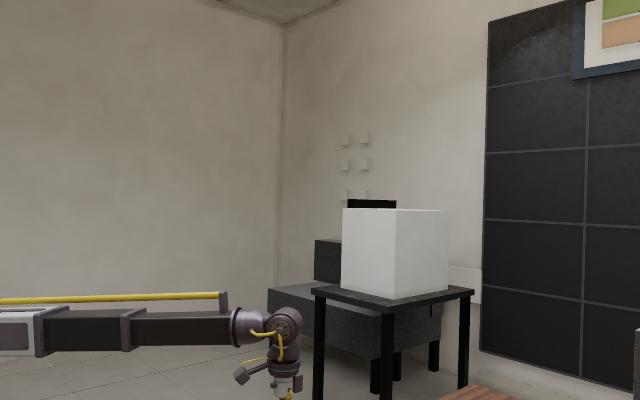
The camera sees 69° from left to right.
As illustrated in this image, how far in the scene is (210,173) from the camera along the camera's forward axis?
488.4cm

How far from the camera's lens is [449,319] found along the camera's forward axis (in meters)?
3.77

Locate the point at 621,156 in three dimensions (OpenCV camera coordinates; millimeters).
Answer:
(1846, -266, 2870)

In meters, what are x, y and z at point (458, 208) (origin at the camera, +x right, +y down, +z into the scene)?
(1.102, 0.068, 3.728)

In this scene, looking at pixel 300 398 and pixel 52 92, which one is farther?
pixel 52 92

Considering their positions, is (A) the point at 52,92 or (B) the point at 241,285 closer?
(A) the point at 52,92

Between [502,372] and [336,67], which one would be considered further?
[336,67]

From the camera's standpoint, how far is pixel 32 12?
12.426ft

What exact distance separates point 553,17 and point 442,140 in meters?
1.16

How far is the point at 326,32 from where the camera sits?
4931mm

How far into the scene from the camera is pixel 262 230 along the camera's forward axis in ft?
17.51

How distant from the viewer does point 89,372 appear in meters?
3.53

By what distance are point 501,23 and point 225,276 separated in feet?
11.60

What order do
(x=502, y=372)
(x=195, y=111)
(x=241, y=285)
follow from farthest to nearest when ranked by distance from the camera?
(x=241, y=285), (x=195, y=111), (x=502, y=372)

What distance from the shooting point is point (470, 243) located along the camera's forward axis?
143.45 inches

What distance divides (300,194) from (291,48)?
168.7 centimetres

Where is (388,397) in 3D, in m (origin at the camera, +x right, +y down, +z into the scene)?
(0.377, 1.086, 2.577)

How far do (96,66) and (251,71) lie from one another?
1.64 meters

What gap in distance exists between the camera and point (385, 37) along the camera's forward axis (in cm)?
432.8

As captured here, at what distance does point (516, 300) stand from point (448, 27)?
2.21m

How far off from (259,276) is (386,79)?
2.57 metres

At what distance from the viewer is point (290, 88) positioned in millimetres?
5367

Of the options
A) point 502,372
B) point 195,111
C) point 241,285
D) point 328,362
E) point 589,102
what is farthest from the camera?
point 241,285
